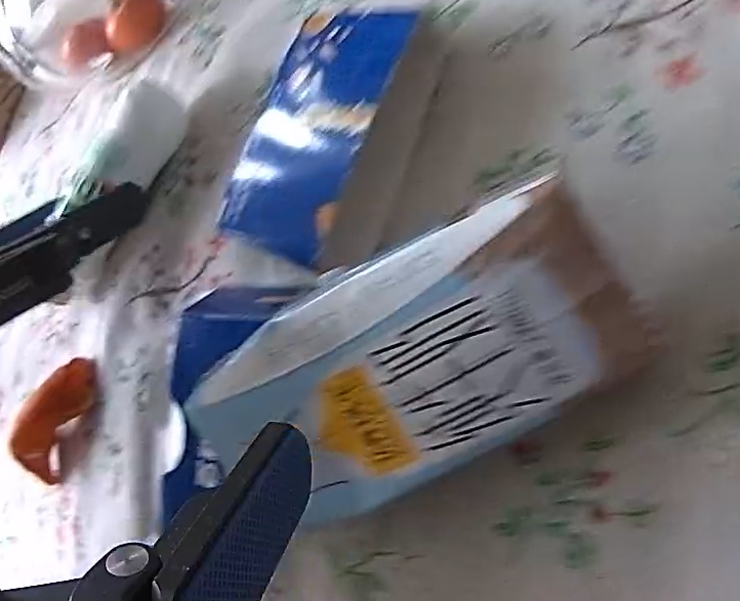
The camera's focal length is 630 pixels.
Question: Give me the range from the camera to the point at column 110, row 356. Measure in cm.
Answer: The point at column 110, row 356 appears at a camera distance of 28.0 centimetres.

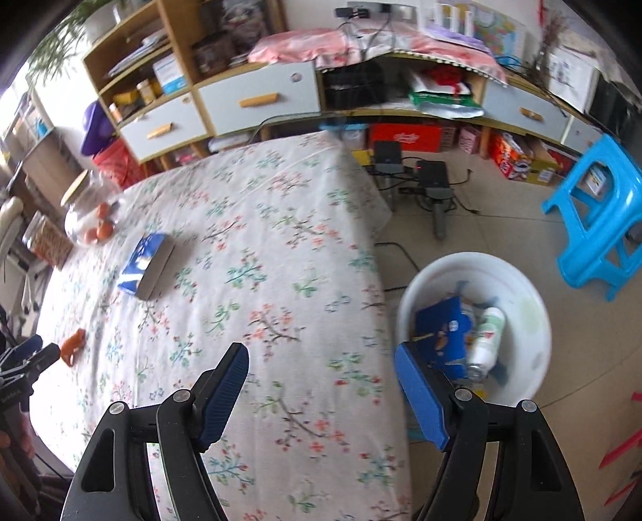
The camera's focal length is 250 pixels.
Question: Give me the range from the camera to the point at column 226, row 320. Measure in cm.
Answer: The point at column 226, row 320 appears at a camera distance of 23.6 centimetres.

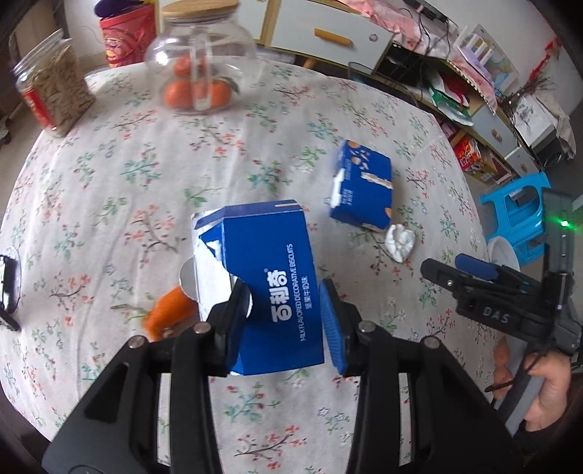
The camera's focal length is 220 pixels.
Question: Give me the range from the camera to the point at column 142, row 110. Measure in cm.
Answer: The point at column 142, row 110 appears at a camera distance of 20.9 centimetres.

